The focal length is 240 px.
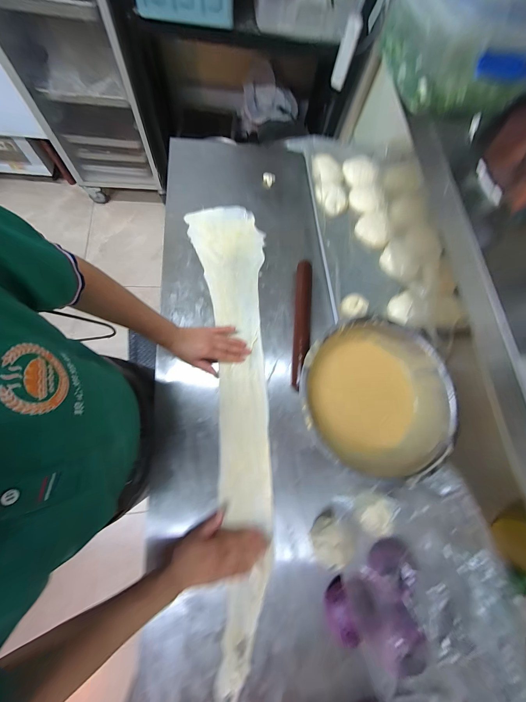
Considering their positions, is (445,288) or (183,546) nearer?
(183,546)

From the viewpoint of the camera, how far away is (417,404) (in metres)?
0.518

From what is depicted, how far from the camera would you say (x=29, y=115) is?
1.212 meters

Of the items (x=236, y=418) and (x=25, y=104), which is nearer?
(x=236, y=418)

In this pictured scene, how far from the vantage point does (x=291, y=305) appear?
622 millimetres

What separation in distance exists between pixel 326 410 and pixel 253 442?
168 millimetres

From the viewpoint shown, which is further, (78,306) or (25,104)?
(25,104)

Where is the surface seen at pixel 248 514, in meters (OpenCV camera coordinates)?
(-0.028, 0.314, 0.467)

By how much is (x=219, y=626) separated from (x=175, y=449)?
0.304 metres

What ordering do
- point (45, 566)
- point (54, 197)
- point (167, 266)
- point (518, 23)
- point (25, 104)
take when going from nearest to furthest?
point (45, 566)
point (518, 23)
point (167, 266)
point (25, 104)
point (54, 197)

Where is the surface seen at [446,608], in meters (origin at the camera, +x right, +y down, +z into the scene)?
(0.312, 0.437, 0.413)

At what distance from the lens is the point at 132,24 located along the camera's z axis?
3.148ft

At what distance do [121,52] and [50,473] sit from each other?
5.391 feet

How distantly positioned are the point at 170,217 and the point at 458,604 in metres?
1.003

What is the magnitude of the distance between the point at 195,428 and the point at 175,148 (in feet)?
2.621

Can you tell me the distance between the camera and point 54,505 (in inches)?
7.89

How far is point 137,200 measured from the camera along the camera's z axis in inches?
66.80

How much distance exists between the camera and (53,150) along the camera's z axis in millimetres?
1386

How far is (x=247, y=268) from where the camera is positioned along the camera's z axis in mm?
624

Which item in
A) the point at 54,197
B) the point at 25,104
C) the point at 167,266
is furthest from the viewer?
the point at 54,197

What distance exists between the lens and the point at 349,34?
3.342 ft

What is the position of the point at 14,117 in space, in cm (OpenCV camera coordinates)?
(-125.2, -117.3, 122.5)

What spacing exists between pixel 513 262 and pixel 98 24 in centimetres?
163.6
